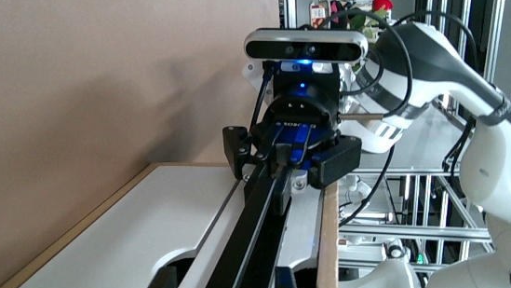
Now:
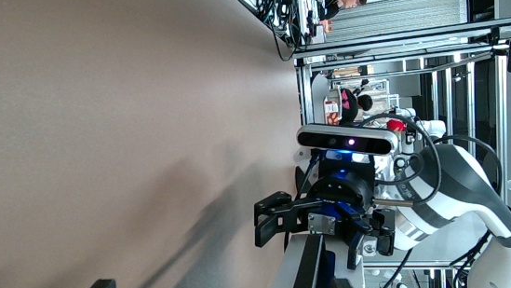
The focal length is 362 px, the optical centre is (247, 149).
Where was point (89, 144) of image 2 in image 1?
out of view
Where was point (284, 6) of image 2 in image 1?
out of view
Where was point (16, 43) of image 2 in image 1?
out of view
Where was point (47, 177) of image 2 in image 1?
out of view
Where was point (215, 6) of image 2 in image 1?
out of view
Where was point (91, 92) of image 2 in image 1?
out of view
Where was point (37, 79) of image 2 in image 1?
out of view
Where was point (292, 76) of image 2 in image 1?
out of view
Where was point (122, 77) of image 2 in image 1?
out of view
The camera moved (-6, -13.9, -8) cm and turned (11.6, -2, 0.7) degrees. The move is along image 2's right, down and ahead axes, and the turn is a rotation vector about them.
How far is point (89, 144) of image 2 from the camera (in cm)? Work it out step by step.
In image 1: out of view, so can't triangulate
Estimated depth ≈ 26.5 cm
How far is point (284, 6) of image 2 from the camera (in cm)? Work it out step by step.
In image 1: out of view, so can't triangulate
Estimated depth ≈ 113.3 cm
